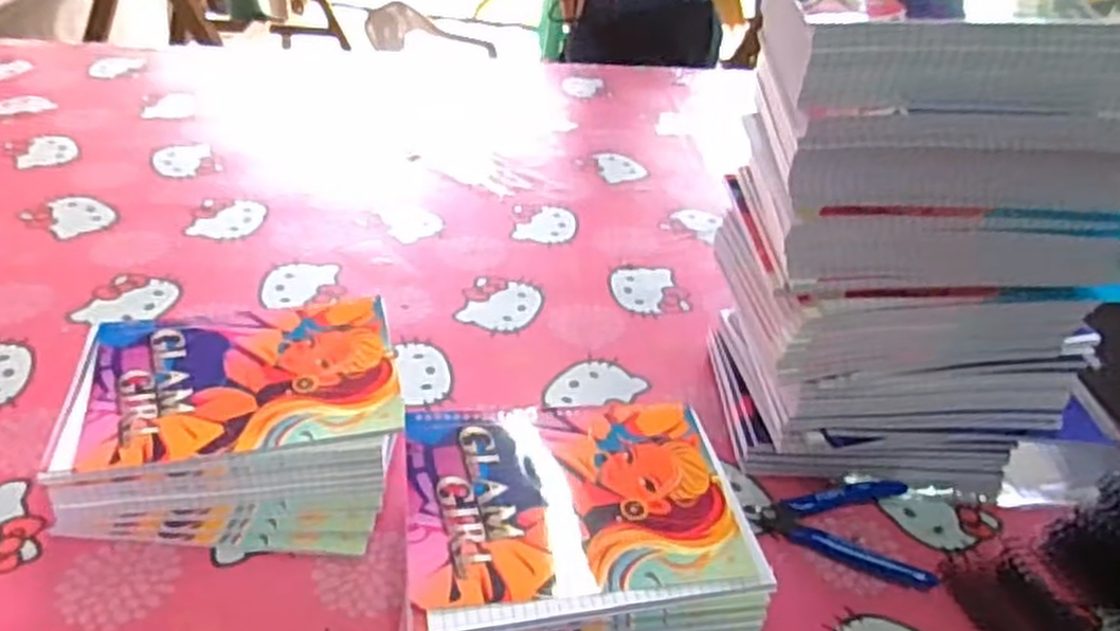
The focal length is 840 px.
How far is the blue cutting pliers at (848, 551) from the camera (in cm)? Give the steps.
Edges: (745, 506), (938, 580)
True span parallel to the image plane: about 14.1 cm
Apparent span = sqrt((938 - 745)^2 + (580 - 506)^2) = 207 px
Distance = focal length * true span / apparent span = 840 * 14.1 / 207 = 57.2 cm
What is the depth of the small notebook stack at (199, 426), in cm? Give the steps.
Edges: (57, 424), (404, 424)
True span parallel to the image plane: about 24.0 cm
Apparent span = 404 - 57 = 347 px
Distance = focal length * true span / apparent span = 840 * 24.0 / 347 = 58.1 cm
